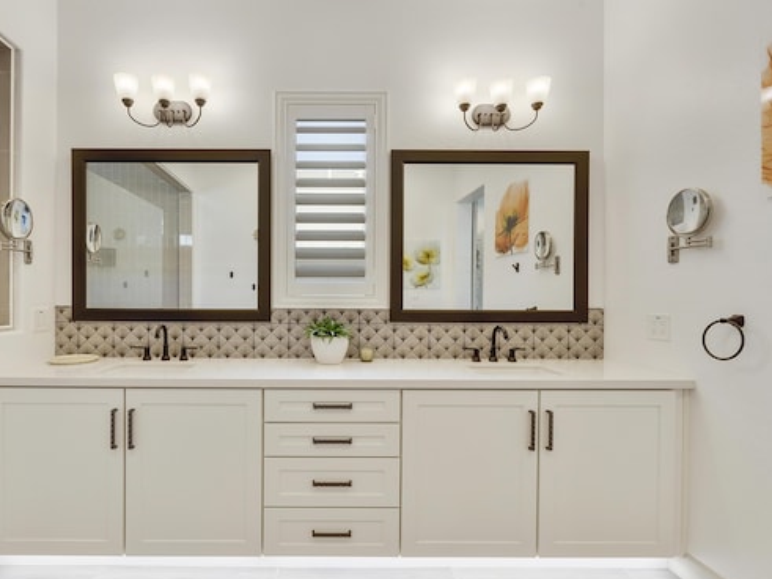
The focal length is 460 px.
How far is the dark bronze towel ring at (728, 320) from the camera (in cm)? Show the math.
Edges: (723, 317), (723, 361)
Physical size ≈ 15.7 cm
Size in the image = 361 − 317 = 44 px
Distance = focal length × physical size ÷ size in the image = 460 × 15.7 ÷ 44 = 164.1 cm
